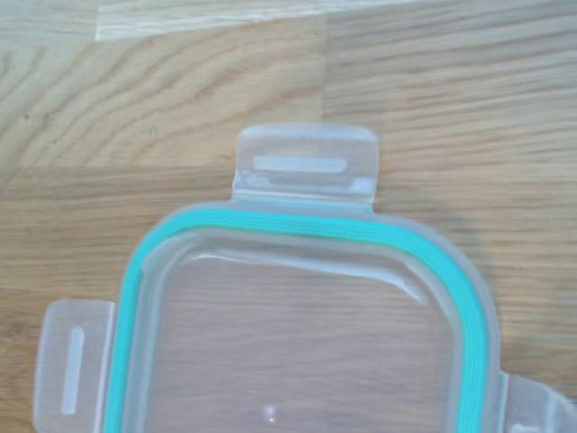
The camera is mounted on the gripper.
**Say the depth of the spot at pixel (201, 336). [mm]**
~190 mm

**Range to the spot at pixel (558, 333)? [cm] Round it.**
~15 cm

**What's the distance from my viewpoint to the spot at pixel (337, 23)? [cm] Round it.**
~18 cm

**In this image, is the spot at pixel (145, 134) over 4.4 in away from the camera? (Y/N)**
Y

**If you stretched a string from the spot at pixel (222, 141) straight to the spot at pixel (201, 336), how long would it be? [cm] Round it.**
~7 cm

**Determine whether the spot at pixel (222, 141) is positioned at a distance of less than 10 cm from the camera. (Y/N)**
N

